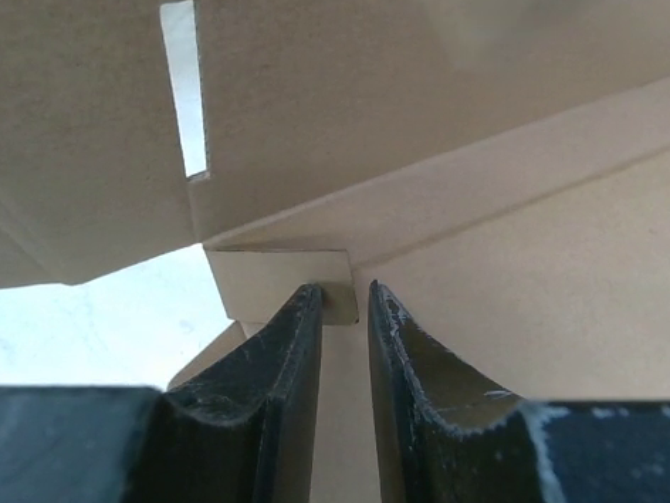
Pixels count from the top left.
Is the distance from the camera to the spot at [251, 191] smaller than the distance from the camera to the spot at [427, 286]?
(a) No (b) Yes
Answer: b
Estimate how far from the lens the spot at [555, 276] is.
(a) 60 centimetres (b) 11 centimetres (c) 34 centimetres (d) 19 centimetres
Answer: d
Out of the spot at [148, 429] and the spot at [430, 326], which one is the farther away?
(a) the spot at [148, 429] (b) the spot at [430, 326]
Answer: b
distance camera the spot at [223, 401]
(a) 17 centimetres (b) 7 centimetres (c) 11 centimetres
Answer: b
